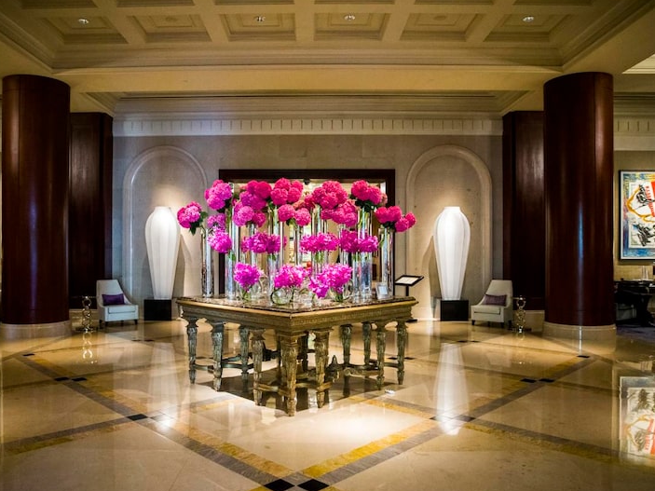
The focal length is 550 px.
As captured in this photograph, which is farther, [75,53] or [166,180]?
[166,180]

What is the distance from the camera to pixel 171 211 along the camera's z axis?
10422 mm

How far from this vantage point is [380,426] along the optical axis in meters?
3.84

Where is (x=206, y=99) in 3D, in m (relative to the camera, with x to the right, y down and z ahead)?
(-2.28, -2.75, 10.18)

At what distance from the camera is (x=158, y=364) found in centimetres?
596

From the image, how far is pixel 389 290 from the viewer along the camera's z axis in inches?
204

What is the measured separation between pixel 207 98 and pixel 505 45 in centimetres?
535

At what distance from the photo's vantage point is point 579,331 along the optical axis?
300 inches

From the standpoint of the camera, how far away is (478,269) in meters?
10.7

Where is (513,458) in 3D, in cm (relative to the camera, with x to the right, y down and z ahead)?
(110, 126, 325)

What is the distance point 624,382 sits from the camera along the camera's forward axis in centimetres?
529

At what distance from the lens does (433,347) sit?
7.36 meters

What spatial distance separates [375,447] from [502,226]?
7.92m

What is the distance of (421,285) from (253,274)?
21.4 feet

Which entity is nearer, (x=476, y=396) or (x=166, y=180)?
(x=476, y=396)

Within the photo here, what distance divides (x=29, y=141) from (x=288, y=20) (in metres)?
4.00

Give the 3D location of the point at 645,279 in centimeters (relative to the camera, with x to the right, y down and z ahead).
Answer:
(595, 63, 1043)

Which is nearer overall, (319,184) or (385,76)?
(385,76)

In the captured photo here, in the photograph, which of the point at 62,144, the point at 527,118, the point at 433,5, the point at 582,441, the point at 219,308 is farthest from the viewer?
the point at 527,118

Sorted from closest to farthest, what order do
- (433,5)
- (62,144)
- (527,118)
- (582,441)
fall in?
(582,441), (433,5), (62,144), (527,118)

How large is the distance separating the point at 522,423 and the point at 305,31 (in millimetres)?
5324

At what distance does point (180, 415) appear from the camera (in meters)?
4.03

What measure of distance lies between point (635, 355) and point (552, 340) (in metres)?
1.21
